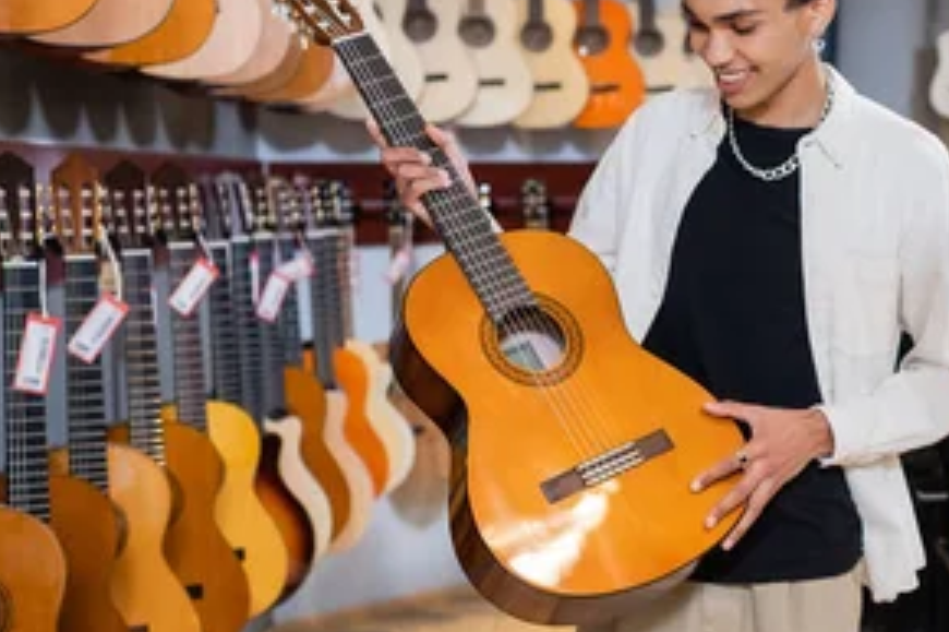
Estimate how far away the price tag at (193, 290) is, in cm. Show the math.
Edge pixels: (211, 260), (176, 314)
True size ≈ 11.5 cm
Size in pixels = √((211 − 176)² + (314 − 260)²) = 64 px
Focal length ≈ 1810 px
Depth = focal length × true size ÷ size in pixels = 1810 × 11.5 ÷ 64 = 325.2 cm
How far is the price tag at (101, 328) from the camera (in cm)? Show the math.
Edge pixels: (118, 297), (77, 359)
True size ≈ 11.5 cm
Size in pixels = √((118 − 77)² + (359 − 297)²) = 74 px
Depth = focal length × true size ÷ size in pixels = 1810 × 11.5 ÷ 74 = 281.3 cm
